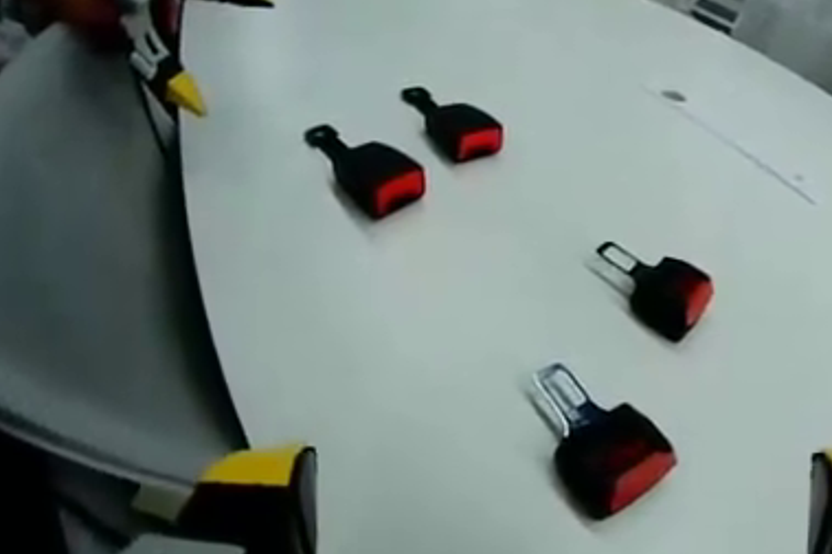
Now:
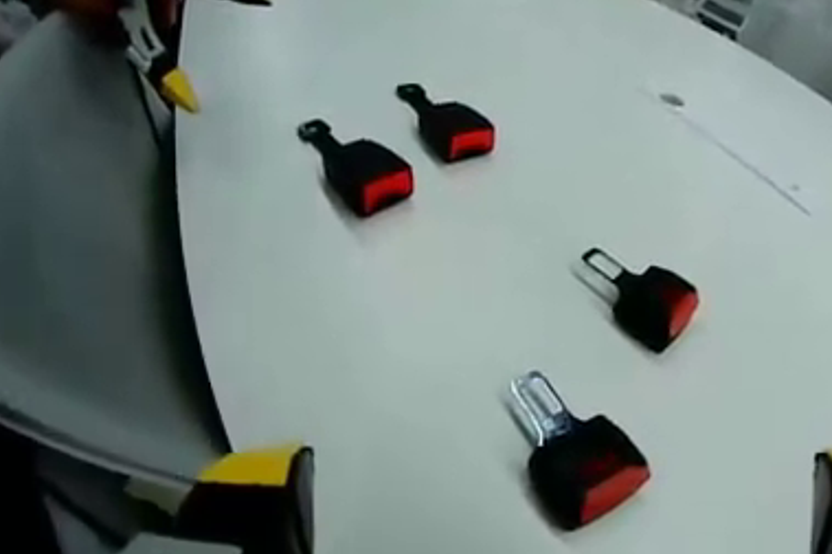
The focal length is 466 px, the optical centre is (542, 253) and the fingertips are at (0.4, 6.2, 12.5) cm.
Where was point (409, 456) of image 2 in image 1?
[430, 452]
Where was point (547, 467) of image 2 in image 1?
[574, 457]
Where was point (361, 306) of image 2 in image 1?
[376, 306]
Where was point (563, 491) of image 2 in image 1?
[591, 480]
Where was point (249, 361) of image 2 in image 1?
[259, 363]
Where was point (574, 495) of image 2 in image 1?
[602, 484]
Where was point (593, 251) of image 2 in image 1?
[607, 245]
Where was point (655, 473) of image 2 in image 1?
[681, 460]
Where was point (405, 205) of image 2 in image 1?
[416, 206]
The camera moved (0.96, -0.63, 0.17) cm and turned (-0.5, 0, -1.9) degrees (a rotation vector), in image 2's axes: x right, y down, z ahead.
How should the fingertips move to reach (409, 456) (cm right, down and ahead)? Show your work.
Match in image 1: (430, 452)
Lens distortion: too large to triangulate
Depth by eye ≈ 21.4 cm
Right of the camera ≈ -6.8 cm
Down from the camera ≈ 10.3 cm
From the fingertips = (right, down, depth) - fingertips = (-6.8, 10.3, 21.4) - (0.4, 6.2, 12.5) = (-7.2, 4.1, 8.9) cm
Between the fingers? no
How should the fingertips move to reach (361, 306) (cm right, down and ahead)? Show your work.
Match in image 1: (376, 306)
Lens distortion: too large to triangulate
Depth by eye ≈ 27.0 cm
Right of the camera ≈ -11.2 cm
Down from the camera ≈ 3.2 cm
From the fingertips = (right, down, depth) - fingertips = (-11.2, 3.2, 27.0) - (0.4, 6.2, 12.5) = (-11.6, -3.0, 14.5) cm
Between the fingers? no
